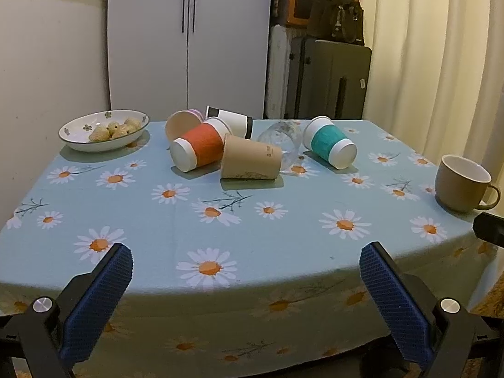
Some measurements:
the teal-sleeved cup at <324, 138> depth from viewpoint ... 50.1 cm
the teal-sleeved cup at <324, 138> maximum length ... 10.9 cm
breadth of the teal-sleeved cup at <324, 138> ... 6.2 cm
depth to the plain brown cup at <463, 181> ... 35.1 cm
